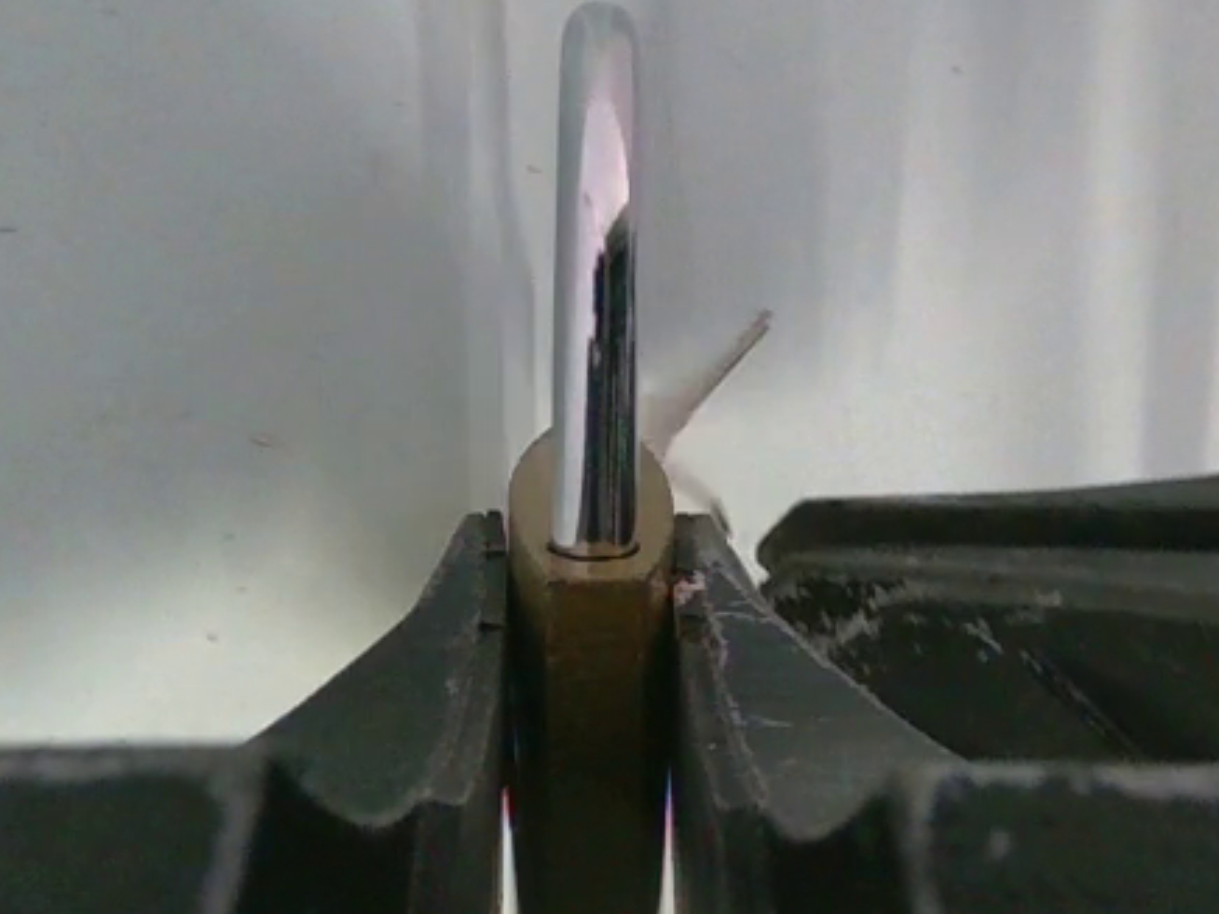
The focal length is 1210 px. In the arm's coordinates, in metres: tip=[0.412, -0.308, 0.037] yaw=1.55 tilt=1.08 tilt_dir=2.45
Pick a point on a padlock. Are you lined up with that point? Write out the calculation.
Padlock: pixel (591, 789)
Spot straight below the gripper: (460, 523)
Error right in the image ≈ -0.033 m (measured parallel to the ground, though from here the point appears right of the landing spot)
Error up in the image ≈ -0.012 m
Image right, in the arm's axes = (cos(yaw), sin(yaw)) = (cos(1.55), sin(1.55)) = (0.021, 1.000)
Image up, in the arm's axes = (-sin(yaw), cos(yaw)) = (-1.000, 0.021)
Move = error right × image right + error up × image up = -0.033 × (0.021, 1.000) + (-0.012) × (-1.000, 0.021) = (0.011, -0.033) m
Goal = tip + move = (0.412, -0.308) + (0.011, -0.033) = (0.423, -0.341) m
Length of the move = √(0.011² + (-0.033)²) = 0.035 m
Lined up (within 0.02 m)? 0.035 ≥ 0.02, so no
